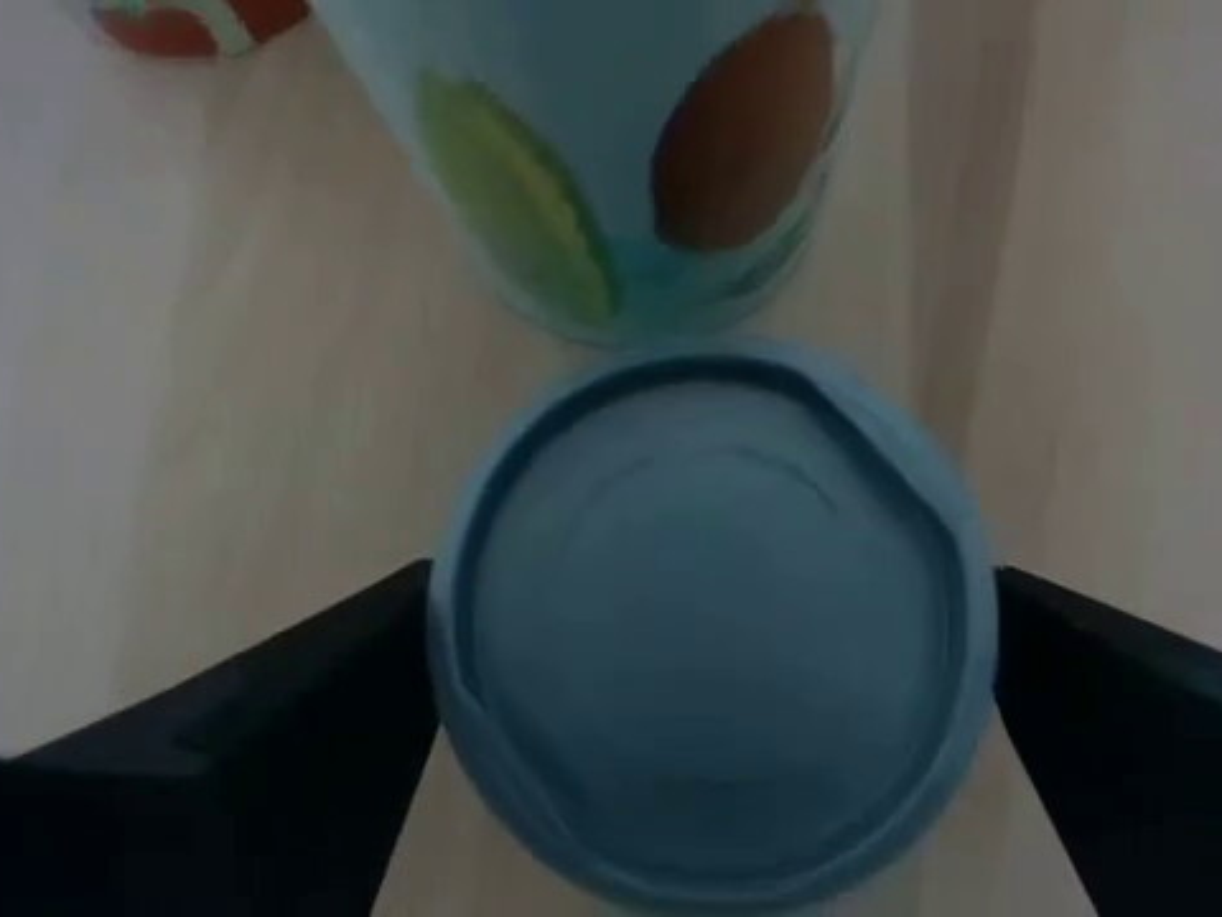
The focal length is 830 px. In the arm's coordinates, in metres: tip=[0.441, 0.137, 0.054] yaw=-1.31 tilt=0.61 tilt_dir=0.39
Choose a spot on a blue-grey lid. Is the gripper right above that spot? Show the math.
Blue-grey lid: at (706, 615)
Where the gripper would land: (735, 610)
Error right in the image: about -0.003 m
Error up in the image: about -0.002 m
Image right, in the arm's axes = (cos(yaw), sin(yaw)) = (cos(-1.31), sin(-1.31)) = (0.258, -0.966)
Image up, in the arm's axes = (-sin(yaw), cos(yaw)) = (0.966, 0.258)
Move = error right * image right + error up * image up = -0.003 * (0.258, -0.966) + (-0.002) * (0.966, 0.258) = (-0.003, 0.002) m
Target = tip + move = (0.441, 0.137) + (-0.003, 0.002) = (0.438, 0.139) m
Distance to move = sqrt((-0.003)^2 + 0.002^2) = 0.004 m
Lined up (within 0.02 m)? 0.004 < 0.02, so yes
